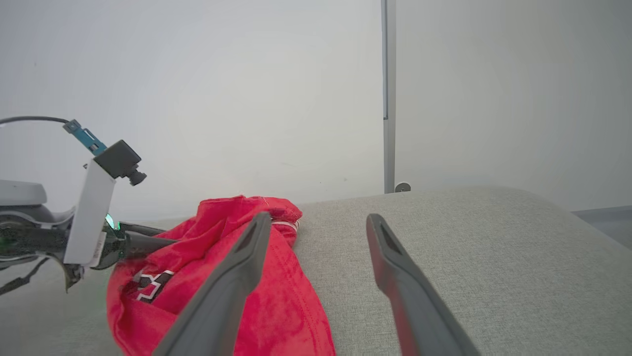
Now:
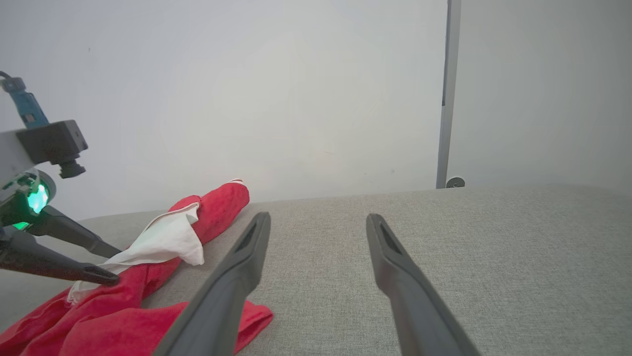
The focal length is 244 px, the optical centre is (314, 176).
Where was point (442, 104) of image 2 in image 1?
[385, 118]
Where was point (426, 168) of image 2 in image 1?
[375, 176]
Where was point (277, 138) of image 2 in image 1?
[235, 152]
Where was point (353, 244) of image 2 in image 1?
[298, 247]
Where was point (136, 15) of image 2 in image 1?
[87, 33]
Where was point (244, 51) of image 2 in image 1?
[199, 69]
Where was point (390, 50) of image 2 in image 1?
[335, 71]
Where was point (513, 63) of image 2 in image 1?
[443, 82]
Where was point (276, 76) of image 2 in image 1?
[231, 93]
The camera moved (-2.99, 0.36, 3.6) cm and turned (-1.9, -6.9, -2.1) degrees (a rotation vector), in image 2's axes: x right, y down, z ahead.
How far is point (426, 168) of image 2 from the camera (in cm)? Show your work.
In image 1: (375, 176)
Lens distortion: small
With the camera's turn undone = (375, 176) rotated by (1.9, 6.9, 2.1) degrees = (407, 171)
Parallax in x = 407 - 426 = -19 px
Pixels from centre = 407 - 314 = 93 px
Depth = (focal length × move right - pixels from centre × move ahead) / parallax = (244 × (-2.99) - 93 × 3.6) / (-19) = (-729.56 - 334.8) / (-19) = -1064.36 / (-19) = 56.0 cm
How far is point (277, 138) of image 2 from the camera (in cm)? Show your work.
In image 1: (235, 152)
Lens distortion: small
With the camera's turn undone = (235, 152) rotated by (1.9, 6.9, 2.1) degrees = (267, 142)
Parallax in x = 267 - 277 = -10 px
Pixels from centre = 267 - 314 = -47 px
Depth = (focal length × move right - pixels from centre × move ahead) / parallax = (244 × (-2.99) - (-47) × 3.6) / (-10) = (-729.56 - (-169.2)) / (-10) = -560.36 / (-10) = 56.0 cm
